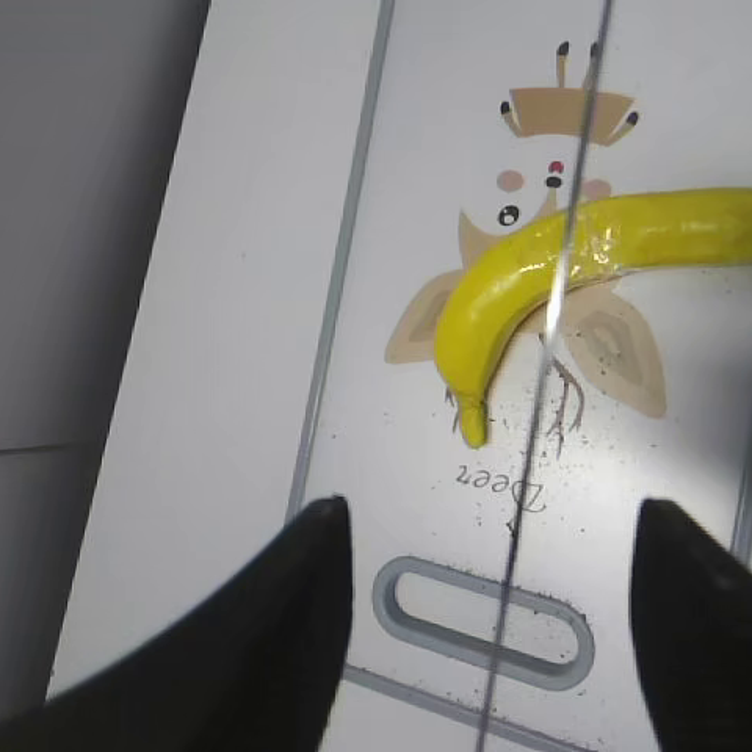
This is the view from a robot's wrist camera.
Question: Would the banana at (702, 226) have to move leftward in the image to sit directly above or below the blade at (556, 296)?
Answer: Yes

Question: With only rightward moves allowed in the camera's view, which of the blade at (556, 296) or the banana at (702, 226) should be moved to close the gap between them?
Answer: The blade

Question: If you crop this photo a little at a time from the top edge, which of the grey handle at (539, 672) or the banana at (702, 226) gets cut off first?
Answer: The banana

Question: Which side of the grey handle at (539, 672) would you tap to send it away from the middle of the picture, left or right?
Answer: Left

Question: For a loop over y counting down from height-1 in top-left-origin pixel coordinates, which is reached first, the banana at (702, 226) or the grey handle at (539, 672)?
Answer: The grey handle

